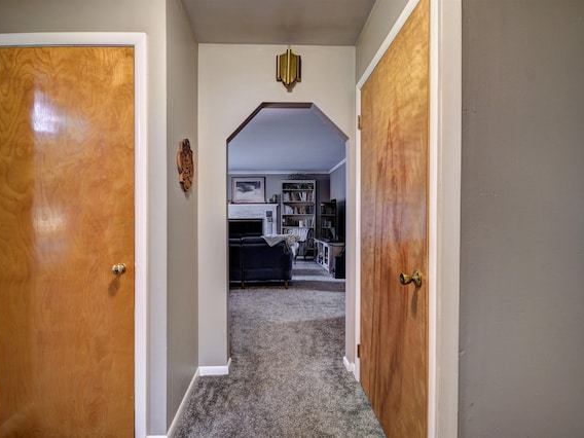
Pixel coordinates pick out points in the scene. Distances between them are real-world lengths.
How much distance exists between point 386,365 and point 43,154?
197 cm

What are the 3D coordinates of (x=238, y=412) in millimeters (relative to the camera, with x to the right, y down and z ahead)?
(-316, 1130, 1720)

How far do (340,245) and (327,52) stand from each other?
14.0 feet

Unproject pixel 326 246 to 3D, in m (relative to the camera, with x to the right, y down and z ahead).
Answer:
(0.77, 0.61, 6.65)

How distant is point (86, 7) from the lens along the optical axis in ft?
4.65

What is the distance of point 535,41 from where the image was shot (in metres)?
0.95

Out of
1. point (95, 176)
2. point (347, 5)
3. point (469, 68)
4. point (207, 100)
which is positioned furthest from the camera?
point (207, 100)

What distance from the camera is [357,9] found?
5.71 ft

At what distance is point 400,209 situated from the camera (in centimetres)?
134

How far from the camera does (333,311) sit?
3652mm

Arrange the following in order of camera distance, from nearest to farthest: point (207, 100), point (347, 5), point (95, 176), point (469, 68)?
point (469, 68)
point (95, 176)
point (347, 5)
point (207, 100)

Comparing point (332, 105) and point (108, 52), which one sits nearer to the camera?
point (108, 52)

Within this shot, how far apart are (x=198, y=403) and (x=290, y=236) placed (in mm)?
3244

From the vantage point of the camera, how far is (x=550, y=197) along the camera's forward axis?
37.7 inches

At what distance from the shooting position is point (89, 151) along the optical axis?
139 centimetres

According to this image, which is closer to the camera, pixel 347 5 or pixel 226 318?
pixel 347 5

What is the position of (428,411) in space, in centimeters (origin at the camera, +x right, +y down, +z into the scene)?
(50, 70, 108)

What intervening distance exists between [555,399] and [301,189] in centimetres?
759

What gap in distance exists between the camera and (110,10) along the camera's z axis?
4.67 ft

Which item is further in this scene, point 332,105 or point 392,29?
point 332,105

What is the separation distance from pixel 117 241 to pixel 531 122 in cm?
170

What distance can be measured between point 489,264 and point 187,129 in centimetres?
171

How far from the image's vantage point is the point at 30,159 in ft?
4.58
